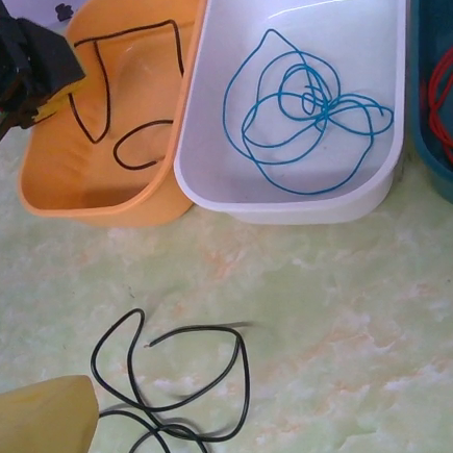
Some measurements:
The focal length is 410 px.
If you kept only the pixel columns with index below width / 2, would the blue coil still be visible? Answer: no
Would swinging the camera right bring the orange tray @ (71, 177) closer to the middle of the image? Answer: no
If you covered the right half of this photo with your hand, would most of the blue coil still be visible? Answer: no
